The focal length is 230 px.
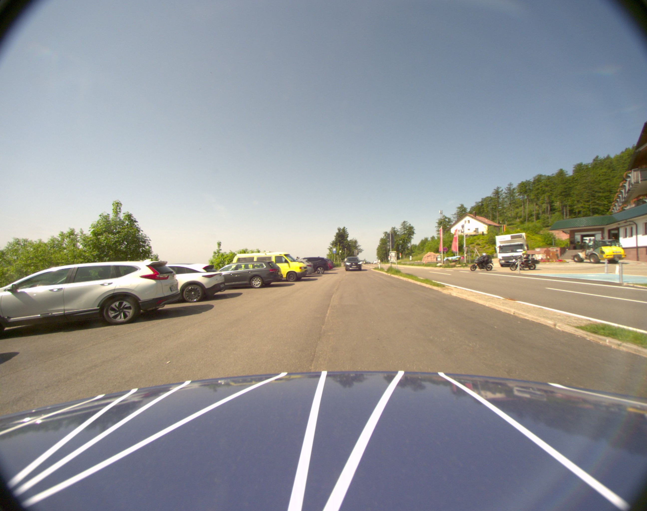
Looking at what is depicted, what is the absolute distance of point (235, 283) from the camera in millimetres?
11906

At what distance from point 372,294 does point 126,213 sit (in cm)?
1450

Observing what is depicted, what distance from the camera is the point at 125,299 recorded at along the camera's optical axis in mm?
5754

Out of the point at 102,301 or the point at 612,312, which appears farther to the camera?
the point at 612,312

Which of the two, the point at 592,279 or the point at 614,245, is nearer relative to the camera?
the point at 592,279

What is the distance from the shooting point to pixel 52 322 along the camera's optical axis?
5.36m

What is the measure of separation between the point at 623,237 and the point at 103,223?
49130 millimetres

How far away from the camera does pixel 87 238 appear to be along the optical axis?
39.6ft

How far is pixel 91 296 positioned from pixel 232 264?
9.40 meters

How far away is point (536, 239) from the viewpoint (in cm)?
6012

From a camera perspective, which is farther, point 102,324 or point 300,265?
point 300,265

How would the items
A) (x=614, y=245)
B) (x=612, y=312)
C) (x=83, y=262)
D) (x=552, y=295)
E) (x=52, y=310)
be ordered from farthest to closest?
(x=614, y=245) → (x=83, y=262) → (x=552, y=295) → (x=612, y=312) → (x=52, y=310)

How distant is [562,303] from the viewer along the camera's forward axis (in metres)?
7.19

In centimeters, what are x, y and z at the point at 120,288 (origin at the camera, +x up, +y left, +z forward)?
(-79, 523, 583)

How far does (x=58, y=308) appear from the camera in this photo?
5.42m

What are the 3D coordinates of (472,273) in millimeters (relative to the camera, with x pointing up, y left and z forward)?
(-1379, -13259, 20459)

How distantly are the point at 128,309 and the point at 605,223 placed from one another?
46.9 meters

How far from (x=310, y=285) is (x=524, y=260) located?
67.8 feet

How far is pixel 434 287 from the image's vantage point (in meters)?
10.2

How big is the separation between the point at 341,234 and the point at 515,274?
52.3 m

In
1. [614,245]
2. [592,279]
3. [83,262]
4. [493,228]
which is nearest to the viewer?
[83,262]

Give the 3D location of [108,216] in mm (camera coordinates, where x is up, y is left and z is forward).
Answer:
(2269, 11759, 12354)

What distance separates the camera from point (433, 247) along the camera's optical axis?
189 ft
